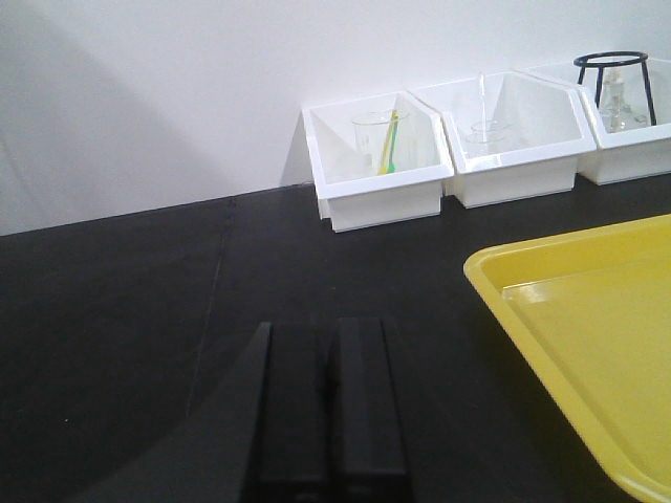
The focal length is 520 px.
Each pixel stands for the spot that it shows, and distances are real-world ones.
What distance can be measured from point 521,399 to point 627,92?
0.509m

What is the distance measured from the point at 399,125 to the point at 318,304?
0.291 meters

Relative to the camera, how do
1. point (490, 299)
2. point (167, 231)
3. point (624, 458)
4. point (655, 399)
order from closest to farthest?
point (624, 458) < point (655, 399) < point (490, 299) < point (167, 231)

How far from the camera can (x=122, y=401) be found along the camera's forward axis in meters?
0.394

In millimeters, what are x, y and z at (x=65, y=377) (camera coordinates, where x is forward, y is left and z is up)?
(432, 213, -120)

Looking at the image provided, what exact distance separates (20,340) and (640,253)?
0.572 m

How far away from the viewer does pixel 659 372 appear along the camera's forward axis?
337 mm

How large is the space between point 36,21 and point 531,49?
678 mm

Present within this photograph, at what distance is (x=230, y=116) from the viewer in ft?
2.463

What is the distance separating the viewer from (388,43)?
28.72 inches

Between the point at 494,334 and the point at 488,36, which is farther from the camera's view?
the point at 488,36

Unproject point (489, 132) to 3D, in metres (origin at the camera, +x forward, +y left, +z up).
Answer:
(0.772, -0.247, 0.149)

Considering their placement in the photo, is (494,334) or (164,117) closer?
(494,334)

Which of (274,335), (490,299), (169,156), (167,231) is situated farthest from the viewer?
(169,156)

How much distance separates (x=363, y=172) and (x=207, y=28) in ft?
0.942

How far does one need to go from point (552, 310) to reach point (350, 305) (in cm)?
16.4

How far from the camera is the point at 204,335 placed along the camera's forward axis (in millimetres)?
456

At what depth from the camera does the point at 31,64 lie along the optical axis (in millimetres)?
700

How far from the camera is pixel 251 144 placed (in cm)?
76.9

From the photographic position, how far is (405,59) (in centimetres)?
74.0

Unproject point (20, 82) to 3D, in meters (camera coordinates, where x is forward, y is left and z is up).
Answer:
(0.707, 0.410, 0.204)

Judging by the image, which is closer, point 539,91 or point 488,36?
point 539,91

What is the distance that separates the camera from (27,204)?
0.776 metres
